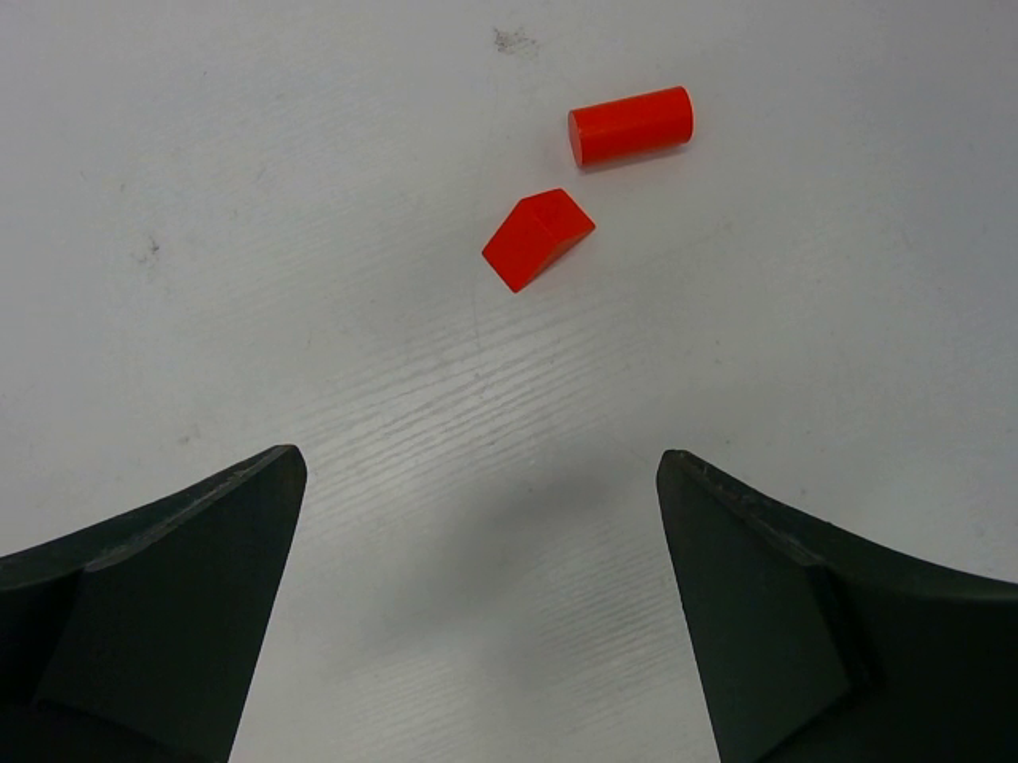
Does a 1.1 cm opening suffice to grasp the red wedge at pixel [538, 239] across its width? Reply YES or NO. NO
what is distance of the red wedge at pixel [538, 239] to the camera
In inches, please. Close to 10.2 in.
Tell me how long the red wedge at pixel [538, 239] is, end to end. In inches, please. It's 1.8 in long.
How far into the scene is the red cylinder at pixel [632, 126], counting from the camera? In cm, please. 26.3 cm from the camera.
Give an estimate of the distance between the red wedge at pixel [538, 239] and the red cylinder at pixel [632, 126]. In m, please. approx 0.064 m
